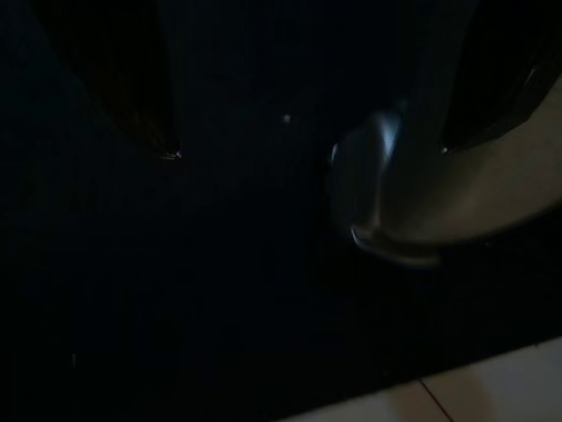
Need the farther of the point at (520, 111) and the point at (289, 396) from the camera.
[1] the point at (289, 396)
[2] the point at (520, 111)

1

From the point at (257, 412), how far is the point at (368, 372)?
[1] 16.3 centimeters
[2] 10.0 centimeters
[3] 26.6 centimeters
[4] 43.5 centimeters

1

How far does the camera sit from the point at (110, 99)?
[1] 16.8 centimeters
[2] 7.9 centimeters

2

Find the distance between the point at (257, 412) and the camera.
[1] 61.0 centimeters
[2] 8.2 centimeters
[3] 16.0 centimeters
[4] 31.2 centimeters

1

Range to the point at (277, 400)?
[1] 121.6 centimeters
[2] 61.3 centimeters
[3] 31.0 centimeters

2

